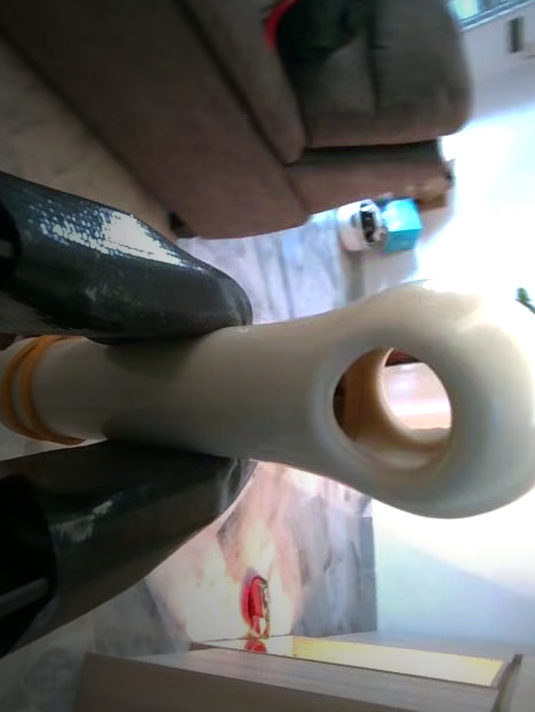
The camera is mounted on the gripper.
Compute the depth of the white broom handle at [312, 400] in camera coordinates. 2.5in
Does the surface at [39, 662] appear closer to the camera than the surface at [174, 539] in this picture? Nope
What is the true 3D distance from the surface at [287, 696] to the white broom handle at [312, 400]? 37.4in
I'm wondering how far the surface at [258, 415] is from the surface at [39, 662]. 43.5in
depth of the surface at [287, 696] 32.5in
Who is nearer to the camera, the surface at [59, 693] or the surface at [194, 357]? The surface at [194, 357]
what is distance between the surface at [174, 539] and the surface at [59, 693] 44.9in
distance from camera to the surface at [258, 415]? 2.6in
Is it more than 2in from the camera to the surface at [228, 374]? Yep
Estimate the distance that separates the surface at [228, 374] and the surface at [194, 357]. 0.3in
